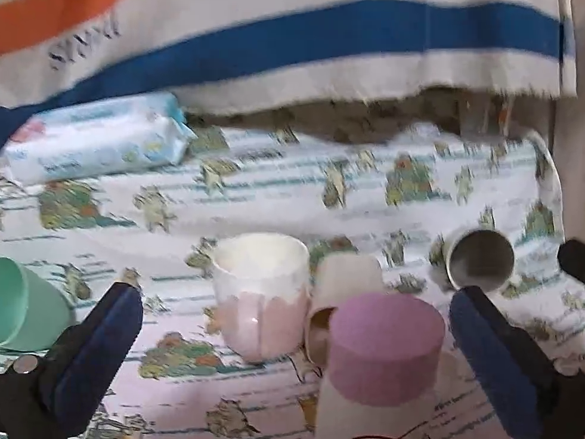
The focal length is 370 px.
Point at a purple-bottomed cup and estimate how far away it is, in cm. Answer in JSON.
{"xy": [381, 355], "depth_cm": 15.8}
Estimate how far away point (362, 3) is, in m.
0.35
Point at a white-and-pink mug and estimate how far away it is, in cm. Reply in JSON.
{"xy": [262, 294], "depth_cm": 26.8}
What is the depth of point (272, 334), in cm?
27.9
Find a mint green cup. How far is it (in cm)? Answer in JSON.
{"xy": [15, 306], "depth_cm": 28.6}
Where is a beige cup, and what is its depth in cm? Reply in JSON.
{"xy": [342, 288], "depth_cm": 29.2}
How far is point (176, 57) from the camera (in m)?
0.39
